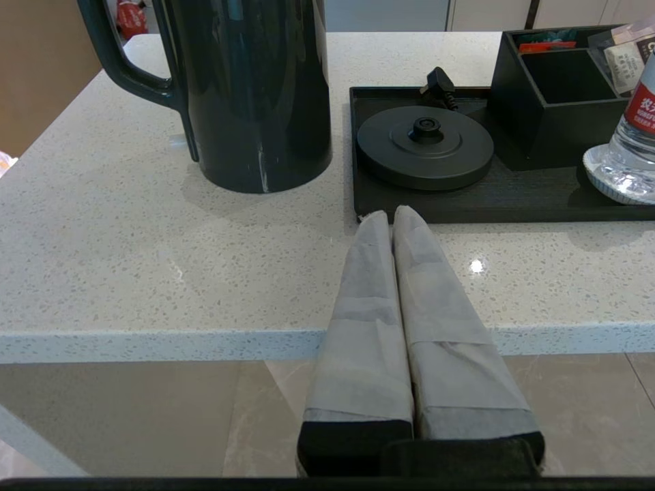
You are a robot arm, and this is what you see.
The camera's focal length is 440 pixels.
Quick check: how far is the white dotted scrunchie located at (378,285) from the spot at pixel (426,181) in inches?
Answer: white dotted scrunchie not found
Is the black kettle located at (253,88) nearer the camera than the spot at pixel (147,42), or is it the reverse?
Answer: the black kettle located at (253,88)
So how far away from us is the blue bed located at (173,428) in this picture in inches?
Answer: not in the image
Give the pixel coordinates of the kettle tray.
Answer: (527,205)
